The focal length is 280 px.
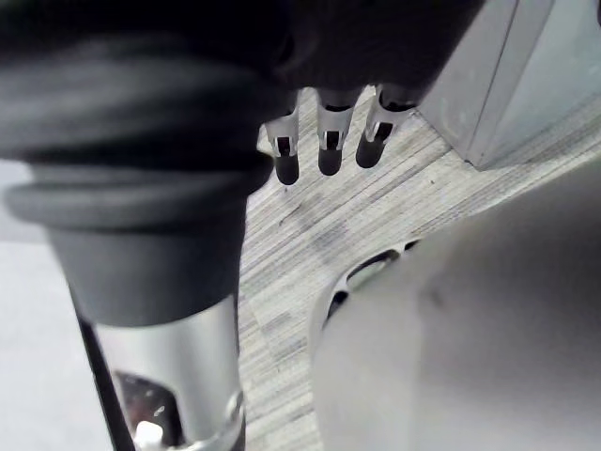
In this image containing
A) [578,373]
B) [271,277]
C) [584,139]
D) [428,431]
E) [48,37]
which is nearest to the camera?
[48,37]

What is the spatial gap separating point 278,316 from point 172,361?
0.69 m

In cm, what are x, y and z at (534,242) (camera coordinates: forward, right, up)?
(8.6, 7.3, -0.2)

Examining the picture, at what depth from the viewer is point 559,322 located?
72mm

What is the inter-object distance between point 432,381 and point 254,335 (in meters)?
0.71

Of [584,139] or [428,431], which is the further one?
[584,139]

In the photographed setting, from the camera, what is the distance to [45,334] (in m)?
0.85

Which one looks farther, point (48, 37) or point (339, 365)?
point (339, 365)

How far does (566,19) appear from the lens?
273 millimetres

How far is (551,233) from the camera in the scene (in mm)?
84

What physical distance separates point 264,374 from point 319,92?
0.73 metres

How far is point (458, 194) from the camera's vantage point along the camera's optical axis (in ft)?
1.92

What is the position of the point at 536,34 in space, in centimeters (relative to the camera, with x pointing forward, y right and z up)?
(28.1, 24.6, 20.3)

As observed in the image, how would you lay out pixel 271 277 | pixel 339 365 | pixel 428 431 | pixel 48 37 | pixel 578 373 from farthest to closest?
pixel 271 277, pixel 339 365, pixel 428 431, pixel 578 373, pixel 48 37

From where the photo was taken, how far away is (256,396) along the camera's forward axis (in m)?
0.72

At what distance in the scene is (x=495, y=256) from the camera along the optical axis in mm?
94

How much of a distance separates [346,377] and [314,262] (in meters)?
0.58

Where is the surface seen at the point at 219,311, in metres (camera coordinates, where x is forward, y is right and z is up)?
(0.064, -0.016, -0.017)

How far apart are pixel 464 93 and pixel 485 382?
0.51m

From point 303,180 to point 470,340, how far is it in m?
0.68

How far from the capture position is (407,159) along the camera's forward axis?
63.8 centimetres

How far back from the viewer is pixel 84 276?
53 mm
